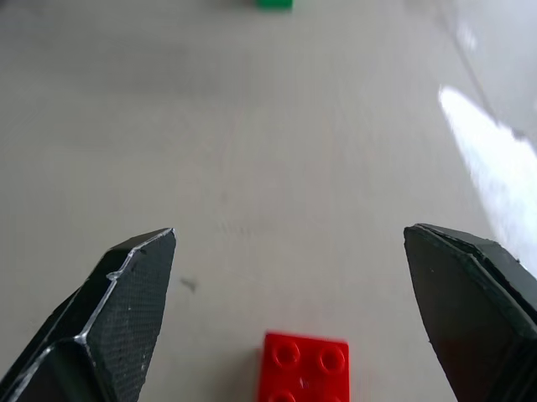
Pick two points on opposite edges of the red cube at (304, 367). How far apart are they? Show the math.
True size ~ 3.1 cm
Edges: (261, 367), (349, 367)
Size in pixels = 349 - 261 = 88 px
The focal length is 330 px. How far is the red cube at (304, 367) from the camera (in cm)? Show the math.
Depth = focal length * true size / size in pixels = 330 * 3.1 / 88 = 11.6 cm
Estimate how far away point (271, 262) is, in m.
0.169
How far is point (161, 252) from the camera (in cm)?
9.0
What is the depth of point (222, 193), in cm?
18.8
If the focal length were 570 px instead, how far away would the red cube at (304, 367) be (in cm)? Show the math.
Depth = focal length * true size / size in pixels = 570 * 3.1 / 88 = 20.1 cm
